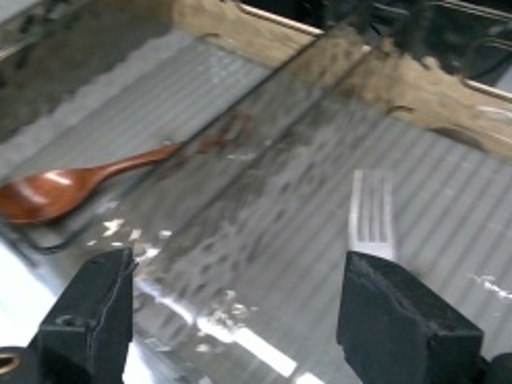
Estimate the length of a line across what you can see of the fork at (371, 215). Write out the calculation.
True span: about 2.5 cm
Endpoints: (349, 215), (392, 215)
Span in pixels = 392 - 349 = 43 px
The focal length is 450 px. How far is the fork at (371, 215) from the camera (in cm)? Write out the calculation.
Distance = focal length * true span / span in pixels = 450 * 2.5 / 43 = 26.2 cm
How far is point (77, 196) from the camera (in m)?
0.283
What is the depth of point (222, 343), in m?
0.232
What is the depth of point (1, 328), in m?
0.249
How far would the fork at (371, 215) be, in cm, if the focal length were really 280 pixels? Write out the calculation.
Distance = focal length * true span / span in pixels = 280 * 2.5 / 43 = 16.3 cm
